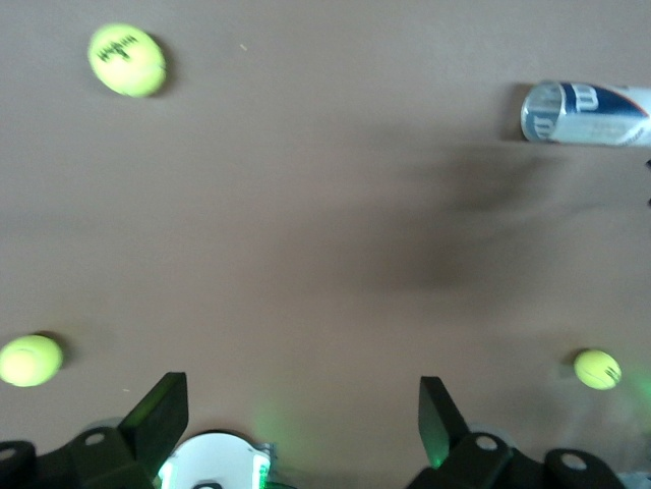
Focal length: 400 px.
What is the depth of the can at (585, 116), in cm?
47.9
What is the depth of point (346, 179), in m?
0.538
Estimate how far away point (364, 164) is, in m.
0.533
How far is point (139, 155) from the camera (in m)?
0.485
